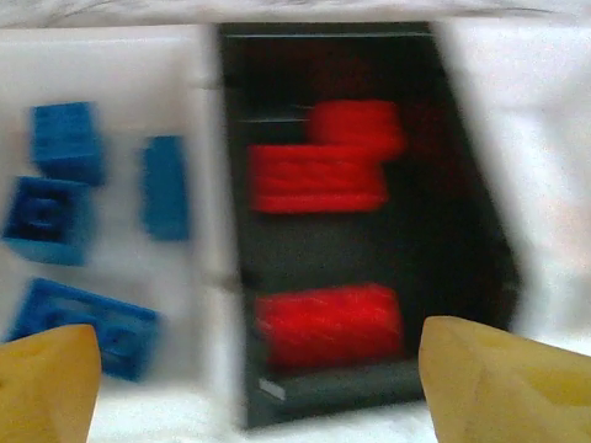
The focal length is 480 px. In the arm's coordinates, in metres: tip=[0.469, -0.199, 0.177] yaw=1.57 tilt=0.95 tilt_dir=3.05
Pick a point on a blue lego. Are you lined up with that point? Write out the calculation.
Blue lego: pixel (127, 329)
Going straight down, the gripper lands at: (229, 384)
Error right in the image ≈ -0.044 m
Error up in the image ≈ 0.025 m
Image right, in the arm's axes = (cos(yaw), sin(yaw)) = (cos(1.57), sin(1.57)) = (0.001, 1.000)
Image up, in the arm's axes = (-sin(yaw), cos(yaw)) = (-1.000, 0.001)
Move = error right * image right + error up * image up = -0.044 * (0.001, 1.000) + 0.025 * (-1.000, 0.001) = (-0.025, -0.044) m
Target = tip + move = (0.469, -0.199) + (-0.025, -0.044) = (0.444, -0.243) m
Length of the move = sqrt((-0.025)^2 + (-0.044)^2) = 0.051 m
Lined up (within 0.02 m)? 0.051 >= 0.02, so no
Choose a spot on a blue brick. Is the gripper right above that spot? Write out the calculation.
Blue brick: pixel (67, 148)
Going straight down, the gripper lands at: (229, 384)
Error right in the image ≈ -0.080 m
Error up in the image ≈ 0.108 m
Image right, in the arm's axes = (cos(yaw), sin(yaw)) = (cos(1.57), sin(1.57)) = (0.001, 1.000)
Image up, in the arm's axes = (-sin(yaw), cos(yaw)) = (-1.000, 0.001)
Move = error right * image right + error up * image up = -0.080 * (0.001, 1.000) + 0.108 * (-1.000, 0.001) = (-0.108, -0.080) m
Target = tip + move = (0.469, -0.199) + (-0.108, -0.080) = (0.361, -0.279) m
Length of the move = sqrt((-0.108)^2 + (-0.080)^2) = 0.134 m
Lined up (within 0.02 m)? 0.134 >= 0.02, so no
